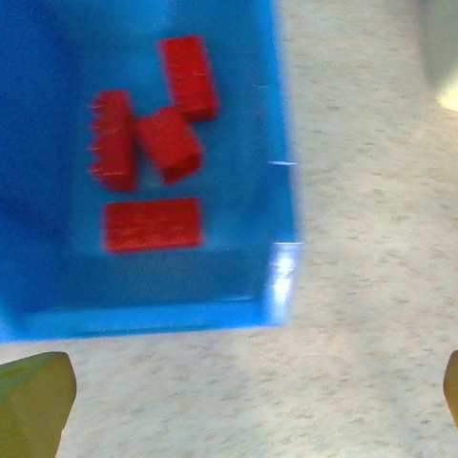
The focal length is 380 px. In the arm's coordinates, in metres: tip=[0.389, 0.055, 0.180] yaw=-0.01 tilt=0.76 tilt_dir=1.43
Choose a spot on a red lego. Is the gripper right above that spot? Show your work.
Red lego: at (187, 67)
Where the gripper would land: (227, 355)
Offset right in the picture ≈ -0.033 m
Offset up in the picture ≈ 0.206 m
Picture right, in the arm's axes = (cos(yaw), sin(yaw)) = (cos(-0.01), sin(-0.01)) = (1.000, -0.010)
Picture up, in the arm's axes = (-sin(yaw), cos(yaw)) = (0.010, 1.000)
Move = offset right × picture right + offset up × picture up = -0.033 × (1.000, -0.010) + 0.206 × (0.010, 1.000) = (-0.031, 0.206) m
Target = tip + move = (0.389, 0.055) + (-0.031, 0.206) = (0.358, 0.261) m
Length of the move = √((-0.031)² + 0.206²) = 0.208 m
Lined up (within 0.02 m)? 0.208 ≥ 0.02, so no
